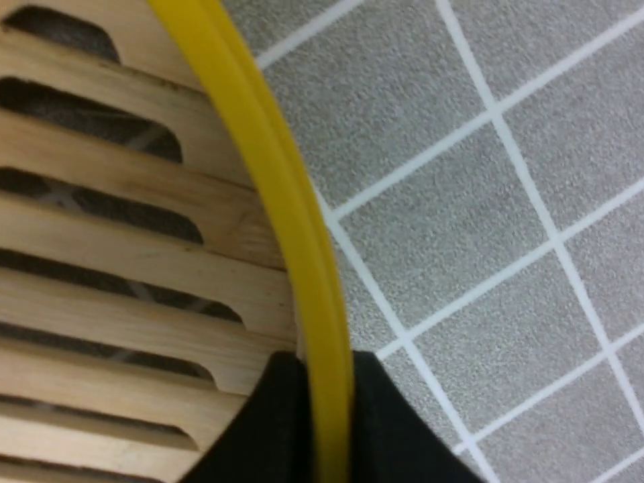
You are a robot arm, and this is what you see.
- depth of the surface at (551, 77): 0.145 m
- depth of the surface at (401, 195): 0.145 m
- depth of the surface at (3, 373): 0.129 m
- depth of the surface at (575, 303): 0.163 m
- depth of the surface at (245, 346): 0.131 m
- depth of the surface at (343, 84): 0.135 m
